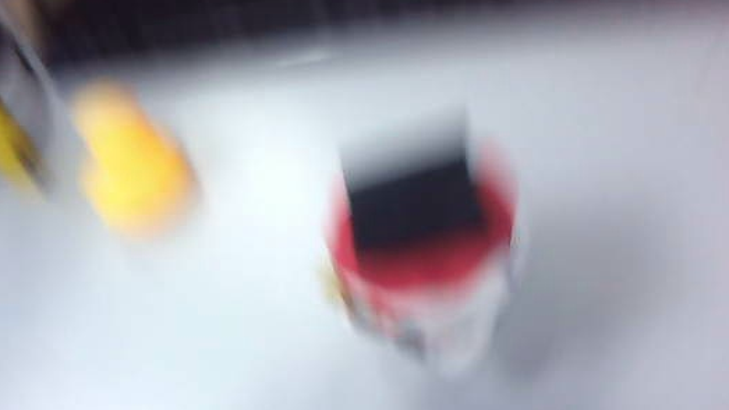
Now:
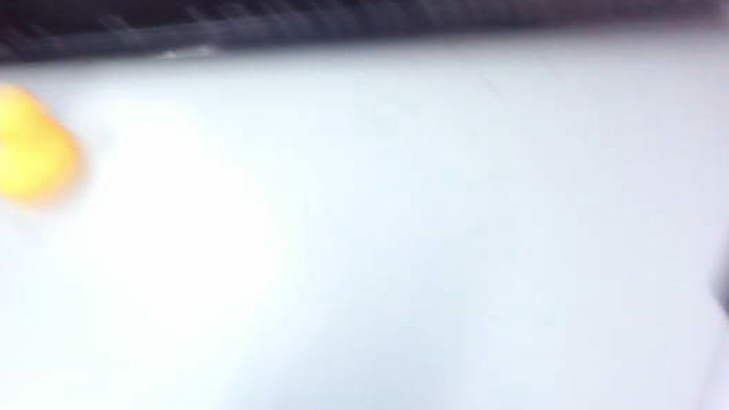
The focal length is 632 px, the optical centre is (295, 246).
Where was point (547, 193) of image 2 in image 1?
out of view
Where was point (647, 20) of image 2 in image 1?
out of view
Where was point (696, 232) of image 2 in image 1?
out of view
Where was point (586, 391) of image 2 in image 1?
out of view
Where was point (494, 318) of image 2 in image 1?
out of view
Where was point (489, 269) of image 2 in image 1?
out of view
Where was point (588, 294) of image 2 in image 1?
out of view
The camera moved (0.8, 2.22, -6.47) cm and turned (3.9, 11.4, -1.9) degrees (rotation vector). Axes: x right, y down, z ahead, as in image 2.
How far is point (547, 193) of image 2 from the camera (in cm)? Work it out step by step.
Match in image 1: out of view, so can't triangulate
Depth by eye ~ 25.3 cm
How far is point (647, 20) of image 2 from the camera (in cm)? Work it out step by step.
Match in image 1: out of view, so can't triangulate
Depth by eye ~ 28.8 cm
